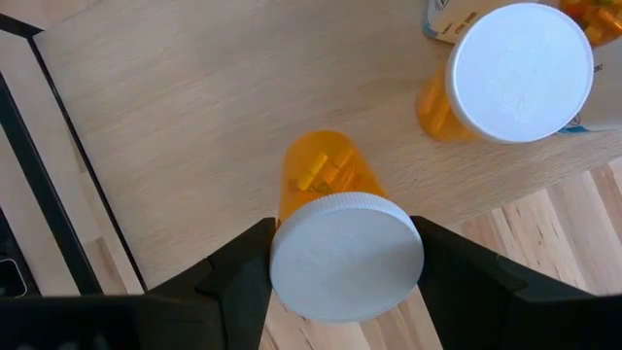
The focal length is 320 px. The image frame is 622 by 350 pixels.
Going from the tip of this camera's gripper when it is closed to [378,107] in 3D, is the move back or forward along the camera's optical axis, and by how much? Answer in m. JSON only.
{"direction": "forward", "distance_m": 0.063}

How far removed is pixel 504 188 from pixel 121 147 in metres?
0.22

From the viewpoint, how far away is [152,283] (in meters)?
0.19

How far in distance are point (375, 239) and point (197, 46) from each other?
0.15m

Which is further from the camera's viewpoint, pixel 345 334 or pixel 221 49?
pixel 345 334

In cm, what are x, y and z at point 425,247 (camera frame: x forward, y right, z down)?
(9.0, 3.1, 2.1)

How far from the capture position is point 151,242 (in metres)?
0.18

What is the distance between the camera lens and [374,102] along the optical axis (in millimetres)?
172

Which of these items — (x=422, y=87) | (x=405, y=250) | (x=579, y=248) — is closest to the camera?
(x=405, y=250)

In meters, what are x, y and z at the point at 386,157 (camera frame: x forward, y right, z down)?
(0.173, 0.037, -0.010)

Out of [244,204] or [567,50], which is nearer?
[567,50]

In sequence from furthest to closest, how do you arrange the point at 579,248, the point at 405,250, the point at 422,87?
the point at 579,248 → the point at 422,87 → the point at 405,250

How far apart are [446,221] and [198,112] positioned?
0.497 ft

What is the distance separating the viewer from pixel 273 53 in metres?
0.17

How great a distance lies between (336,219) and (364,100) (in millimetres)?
108

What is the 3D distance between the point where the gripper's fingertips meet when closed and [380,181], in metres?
0.07

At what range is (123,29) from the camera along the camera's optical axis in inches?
7.03

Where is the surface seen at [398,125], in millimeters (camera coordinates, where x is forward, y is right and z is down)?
(172, 44, -27)

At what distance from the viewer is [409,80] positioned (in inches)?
6.68

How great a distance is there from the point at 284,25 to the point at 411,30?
0.228 ft

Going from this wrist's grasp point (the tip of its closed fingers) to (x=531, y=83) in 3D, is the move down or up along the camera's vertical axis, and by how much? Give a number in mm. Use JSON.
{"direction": "up", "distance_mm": 49}

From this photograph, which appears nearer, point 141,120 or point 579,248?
point 141,120

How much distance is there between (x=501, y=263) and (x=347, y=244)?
3.6 cm

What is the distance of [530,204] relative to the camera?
12.07 inches

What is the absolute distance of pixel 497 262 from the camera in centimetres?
7.0

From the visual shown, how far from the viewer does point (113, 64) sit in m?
0.18

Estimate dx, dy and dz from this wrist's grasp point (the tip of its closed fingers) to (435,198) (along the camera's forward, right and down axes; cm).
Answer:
(6.3, 5.4, -0.6)
